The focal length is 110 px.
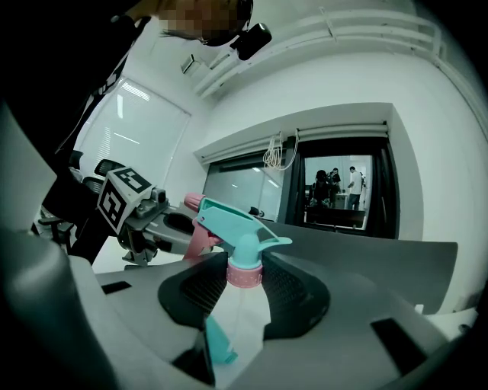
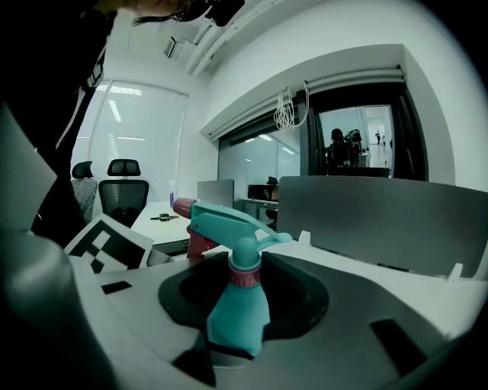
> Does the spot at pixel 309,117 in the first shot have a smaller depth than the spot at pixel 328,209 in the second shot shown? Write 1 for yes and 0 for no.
0
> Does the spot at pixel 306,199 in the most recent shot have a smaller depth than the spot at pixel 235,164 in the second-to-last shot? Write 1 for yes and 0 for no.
1
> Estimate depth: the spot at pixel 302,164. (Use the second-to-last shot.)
Approx. 98.7cm
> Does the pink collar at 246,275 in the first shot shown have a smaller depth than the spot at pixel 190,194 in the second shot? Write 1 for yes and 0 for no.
1
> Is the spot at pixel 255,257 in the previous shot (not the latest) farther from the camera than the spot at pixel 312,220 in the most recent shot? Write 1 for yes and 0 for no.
0
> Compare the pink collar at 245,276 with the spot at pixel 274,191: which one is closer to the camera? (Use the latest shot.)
The pink collar at 245,276
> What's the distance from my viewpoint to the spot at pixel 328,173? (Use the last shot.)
Approx. 87.5cm
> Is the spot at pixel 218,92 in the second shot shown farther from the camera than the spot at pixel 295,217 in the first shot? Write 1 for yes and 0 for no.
1
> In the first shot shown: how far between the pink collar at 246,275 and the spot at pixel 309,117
Approx. 99.5cm
